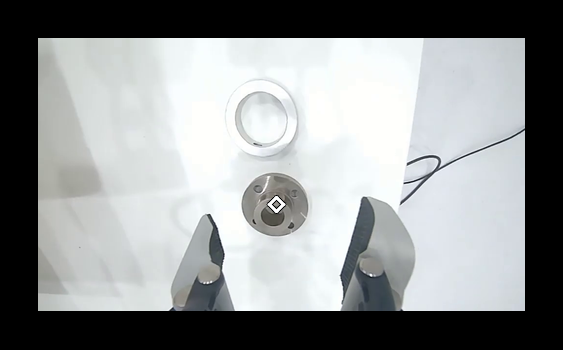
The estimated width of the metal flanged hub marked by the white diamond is 56 millimeters.
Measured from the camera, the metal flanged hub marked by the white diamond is 190 millimeters away.
